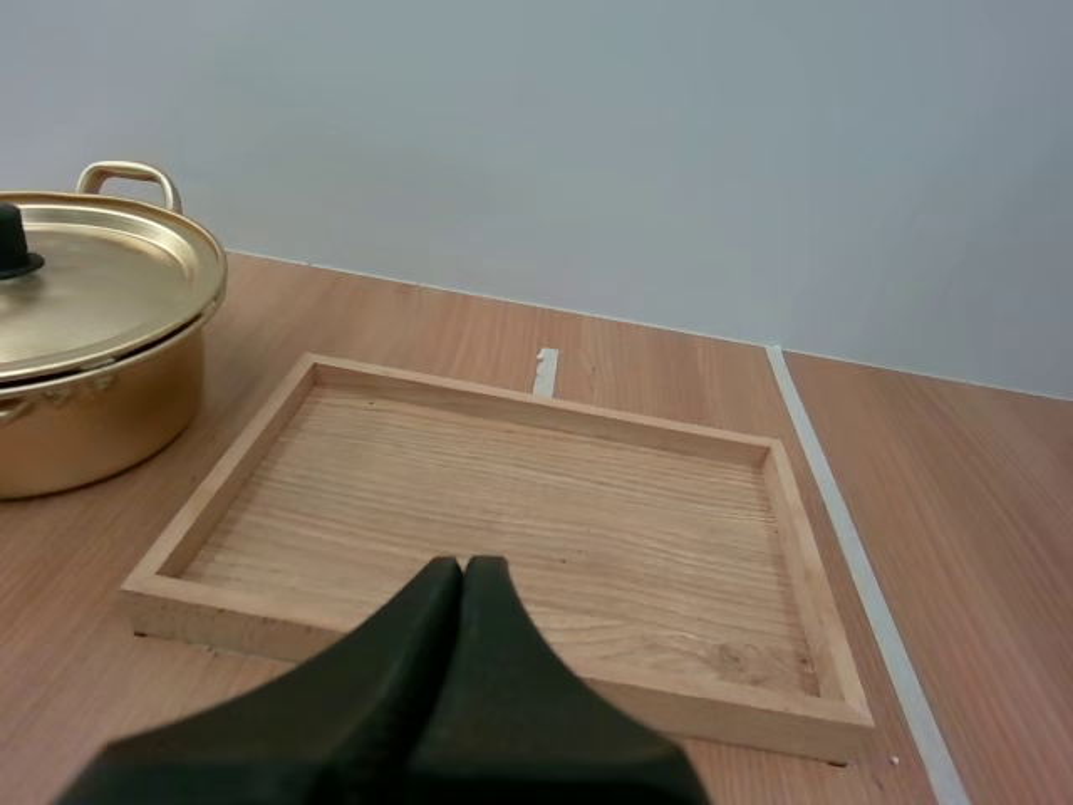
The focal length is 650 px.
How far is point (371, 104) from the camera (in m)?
0.408
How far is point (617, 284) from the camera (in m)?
0.467
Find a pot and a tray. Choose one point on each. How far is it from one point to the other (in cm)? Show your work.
Pot: at (109, 280), depth ≈ 28.0 cm
Tray: at (654, 537), depth ≈ 29.7 cm
Gap across the image ≈ 26.5 cm
Depth gap = 29.7 - 28.0 = 1.7 cm
Total distance = sqrt(gap across the image^2 + depth gap^2) = sqrt(26.5^2 + 1.7^2) = 26.6 cm
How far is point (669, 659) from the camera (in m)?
0.245
